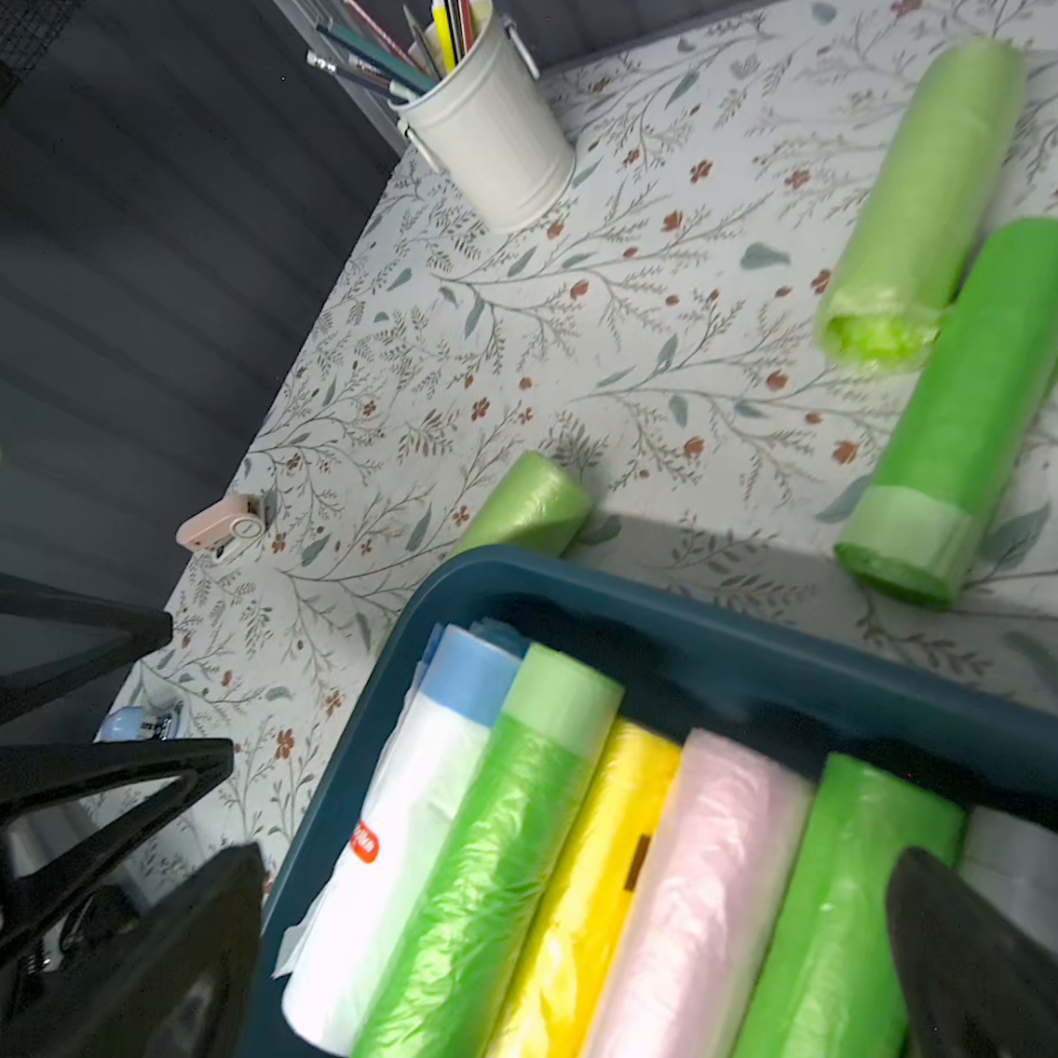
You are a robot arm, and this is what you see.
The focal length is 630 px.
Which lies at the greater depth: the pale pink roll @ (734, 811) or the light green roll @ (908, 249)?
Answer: light green roll
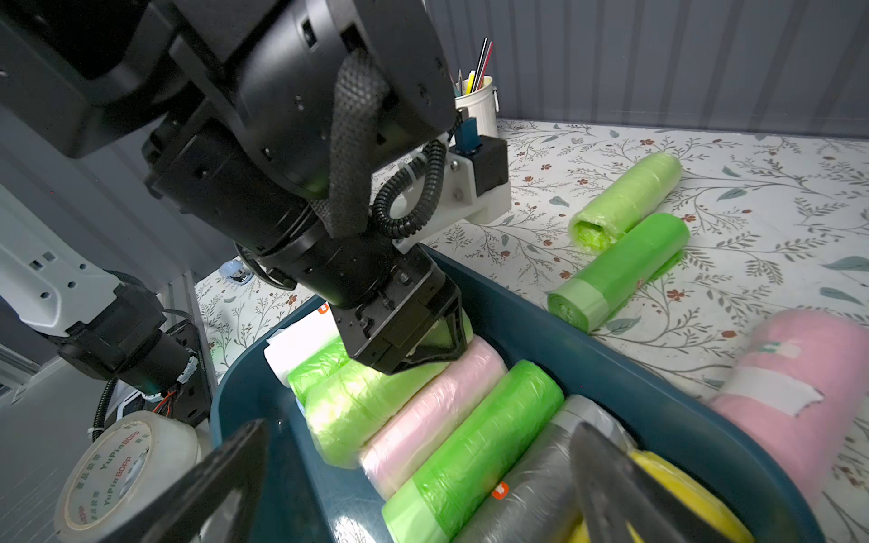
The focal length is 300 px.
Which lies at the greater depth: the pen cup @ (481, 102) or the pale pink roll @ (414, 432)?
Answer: pen cup
